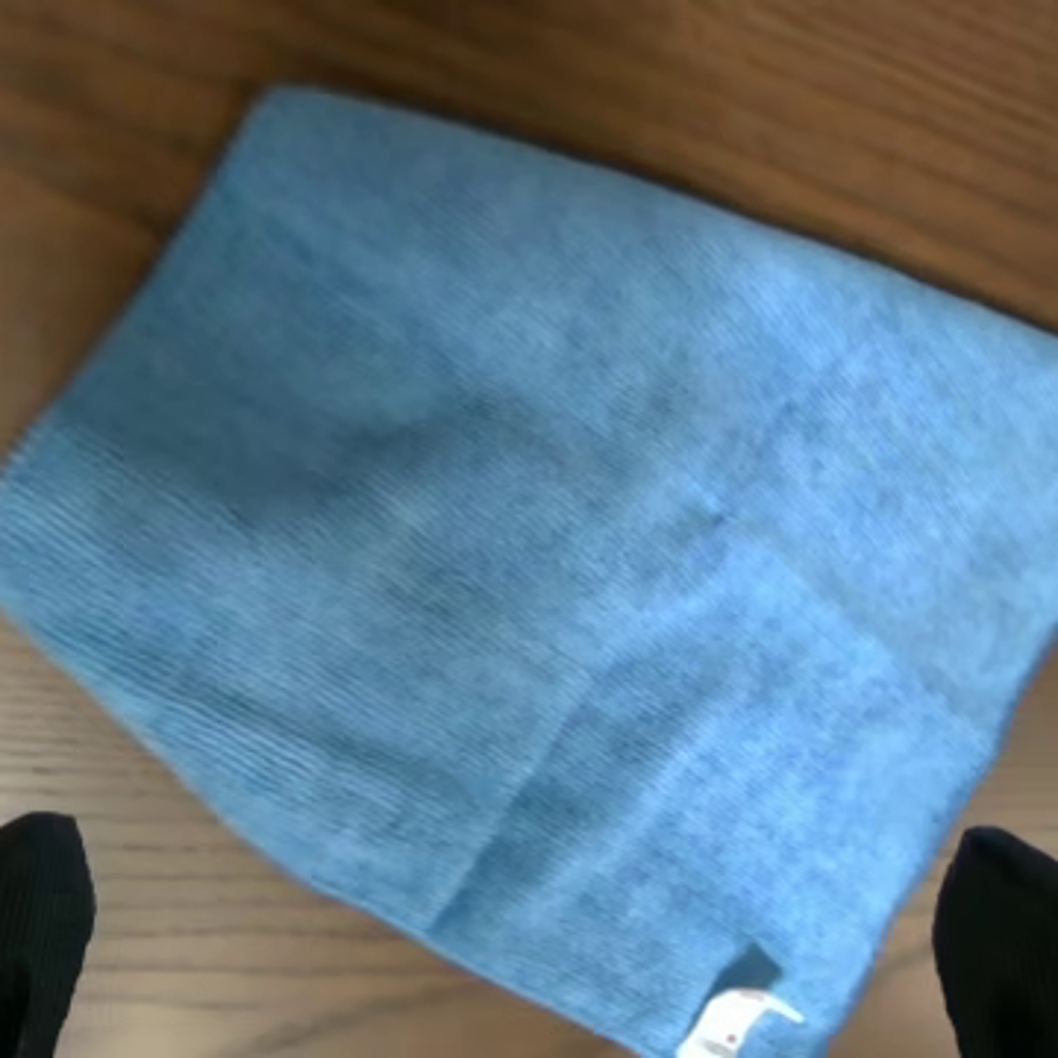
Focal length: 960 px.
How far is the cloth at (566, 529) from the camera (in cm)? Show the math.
Actual size ≈ 20.3 cm
Endpoints: (324, 891), (769, 227)
Size in the image = sqrt((769 - 324)^2 + (891 - 227)^2) = 799 px
Distance = focal length * actual size / size in the image = 960 * 20.3 / 799 = 24.4 cm
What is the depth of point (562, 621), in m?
0.25
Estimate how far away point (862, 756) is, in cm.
30.0
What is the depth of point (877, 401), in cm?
27.5
